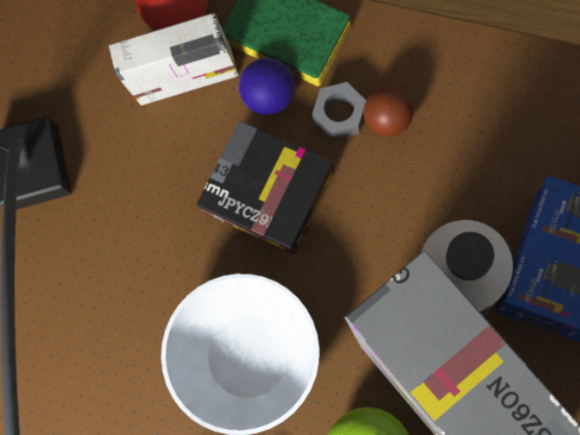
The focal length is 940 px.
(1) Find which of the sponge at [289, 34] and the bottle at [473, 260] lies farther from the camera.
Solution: the sponge
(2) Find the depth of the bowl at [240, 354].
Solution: 739 millimetres
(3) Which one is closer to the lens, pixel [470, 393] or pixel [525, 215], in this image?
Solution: pixel [470, 393]
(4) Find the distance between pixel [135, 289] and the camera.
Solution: 764 millimetres
